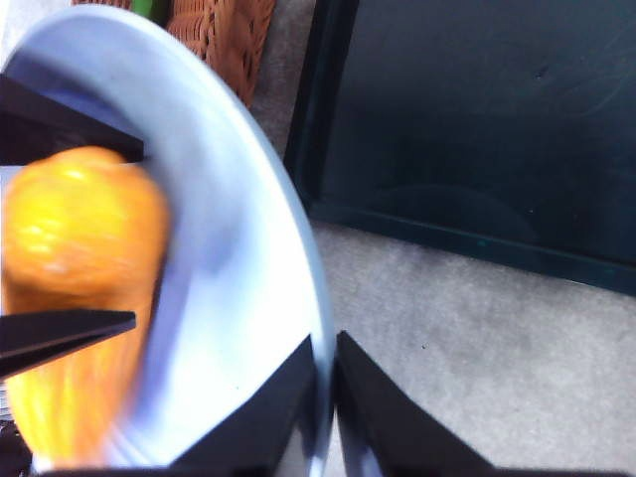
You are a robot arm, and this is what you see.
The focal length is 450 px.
Measured from the camera, the plate at (238, 297) is 14 centimetres away.
Measured from the camera, the corn at (79, 297) is 14 centimetres away.
Measured from the camera, the surface at (472, 227) is 20 centimetres away.
Measured from the camera, the surface at (232, 174) is 13 centimetres away.
Measured from the camera, the surface at (494, 265) is 20 centimetres away.
Measured from the camera, the surface at (303, 201) is 27 centimetres away.
